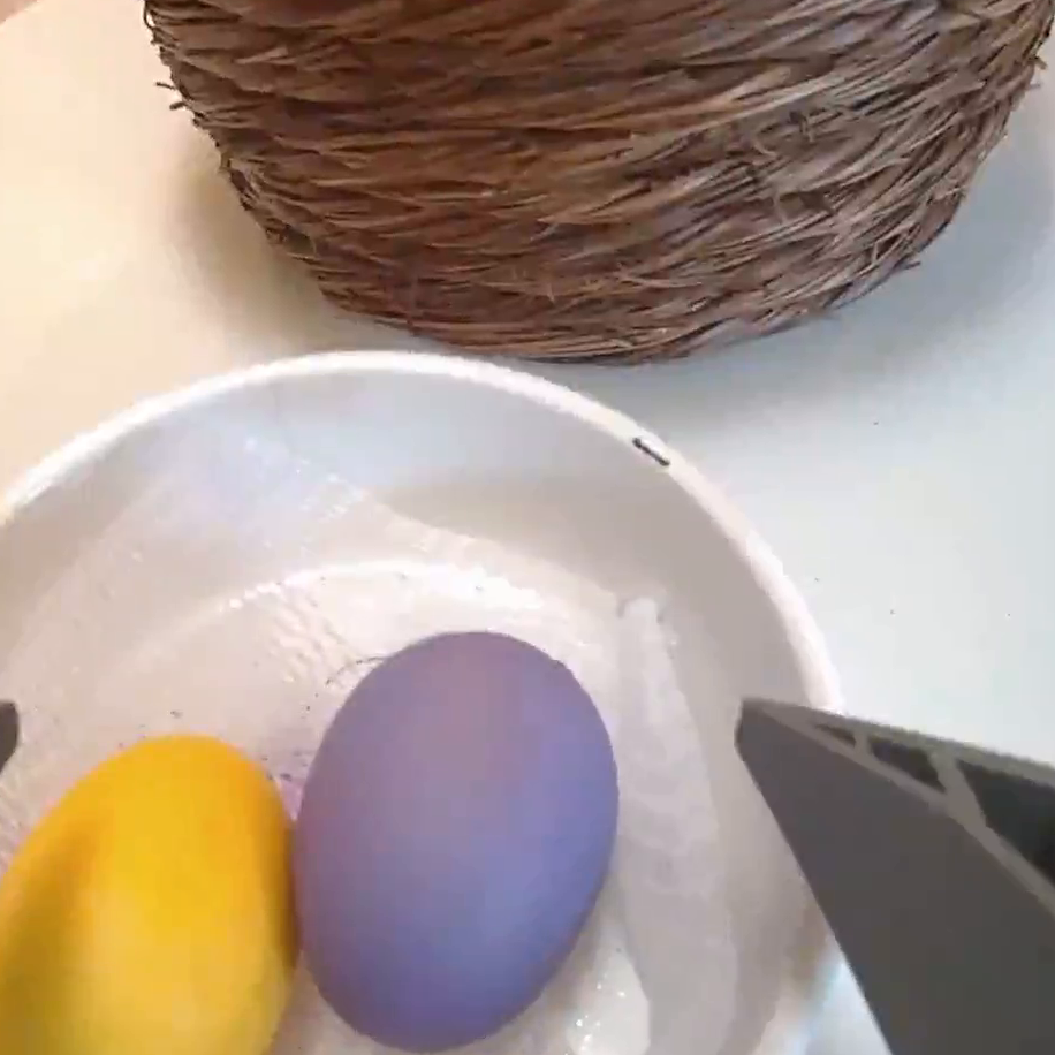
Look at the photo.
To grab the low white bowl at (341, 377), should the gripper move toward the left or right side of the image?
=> Left.
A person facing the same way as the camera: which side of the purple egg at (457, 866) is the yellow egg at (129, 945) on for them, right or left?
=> Left.
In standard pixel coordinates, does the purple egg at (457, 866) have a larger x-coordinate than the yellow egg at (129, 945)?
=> Yes.
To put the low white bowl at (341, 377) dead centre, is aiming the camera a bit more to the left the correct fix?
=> Yes.
